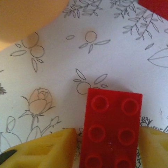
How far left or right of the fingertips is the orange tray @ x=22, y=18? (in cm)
It's 4.4 cm to the left.
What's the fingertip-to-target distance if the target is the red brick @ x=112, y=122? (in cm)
2.2 cm in a straight line.
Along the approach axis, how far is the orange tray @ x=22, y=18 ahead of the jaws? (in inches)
Approx. 0.3 in.
